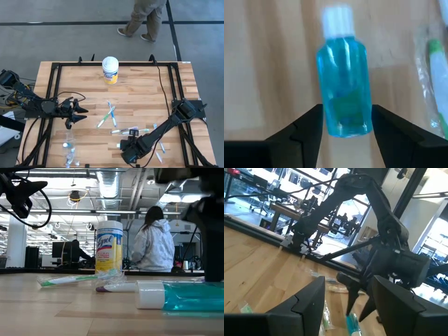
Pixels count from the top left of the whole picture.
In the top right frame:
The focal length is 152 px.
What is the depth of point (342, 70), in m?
0.101
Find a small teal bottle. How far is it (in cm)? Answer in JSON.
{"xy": [343, 89], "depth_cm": 10.3}
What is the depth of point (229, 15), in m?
0.114
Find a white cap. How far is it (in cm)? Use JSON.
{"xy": [337, 21], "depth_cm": 9.7}
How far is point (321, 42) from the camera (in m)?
0.117
